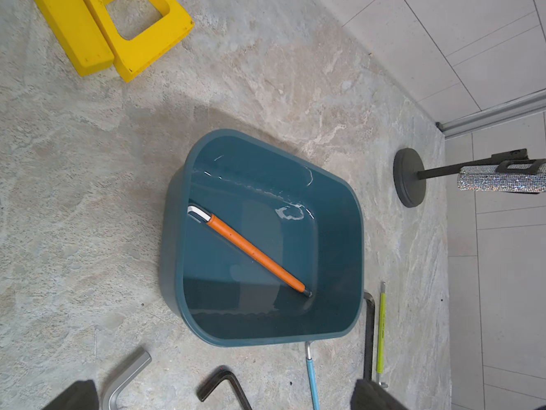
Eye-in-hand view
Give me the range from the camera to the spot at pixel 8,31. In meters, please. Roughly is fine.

0.18

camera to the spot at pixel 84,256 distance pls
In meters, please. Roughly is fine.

0.19

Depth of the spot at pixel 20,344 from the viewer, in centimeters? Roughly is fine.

15

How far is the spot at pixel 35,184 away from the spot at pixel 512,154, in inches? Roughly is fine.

25

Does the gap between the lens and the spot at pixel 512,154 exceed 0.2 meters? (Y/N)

Y

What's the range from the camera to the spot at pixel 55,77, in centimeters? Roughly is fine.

20

